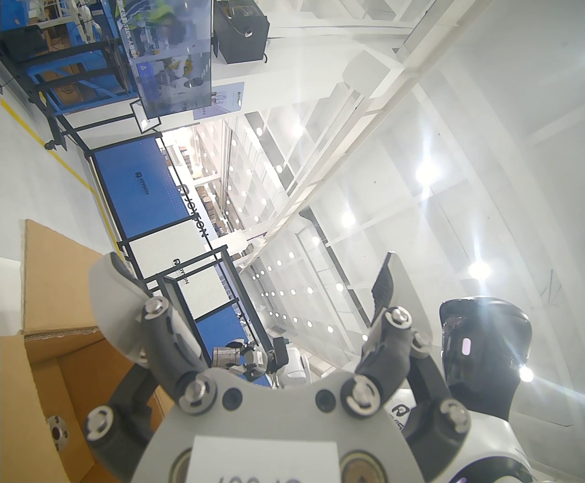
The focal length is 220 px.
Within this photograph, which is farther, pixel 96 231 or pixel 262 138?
pixel 262 138

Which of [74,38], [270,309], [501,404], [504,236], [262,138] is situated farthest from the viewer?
[270,309]

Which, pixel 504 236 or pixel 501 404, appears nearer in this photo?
pixel 501 404

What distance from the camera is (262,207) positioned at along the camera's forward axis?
687.3 cm

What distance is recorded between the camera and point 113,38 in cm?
184.4

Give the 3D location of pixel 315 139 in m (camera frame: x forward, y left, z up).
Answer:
(5.523, -0.915, 2.688)

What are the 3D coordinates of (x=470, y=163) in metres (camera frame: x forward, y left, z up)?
(3.952, -3.614, 1.553)

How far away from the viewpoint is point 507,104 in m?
3.199

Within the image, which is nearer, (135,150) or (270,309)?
(135,150)

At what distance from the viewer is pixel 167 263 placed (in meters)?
2.947

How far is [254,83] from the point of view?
3.336m

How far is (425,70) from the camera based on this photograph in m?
4.008

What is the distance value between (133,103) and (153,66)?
53.4 centimetres

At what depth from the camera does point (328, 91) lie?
4399 millimetres

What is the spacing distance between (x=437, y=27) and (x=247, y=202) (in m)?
5.734

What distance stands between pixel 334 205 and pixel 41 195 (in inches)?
216.05

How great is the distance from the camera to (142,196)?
3.022m

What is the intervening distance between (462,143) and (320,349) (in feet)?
20.692

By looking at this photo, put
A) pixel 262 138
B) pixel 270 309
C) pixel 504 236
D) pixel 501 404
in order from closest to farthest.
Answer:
pixel 501 404 → pixel 504 236 → pixel 262 138 → pixel 270 309

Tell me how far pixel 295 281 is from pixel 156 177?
16.398 feet

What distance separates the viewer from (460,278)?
13.788 ft

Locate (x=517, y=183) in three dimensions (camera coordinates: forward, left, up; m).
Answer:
(3.531, -4.176, 1.084)

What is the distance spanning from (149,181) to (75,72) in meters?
1.401
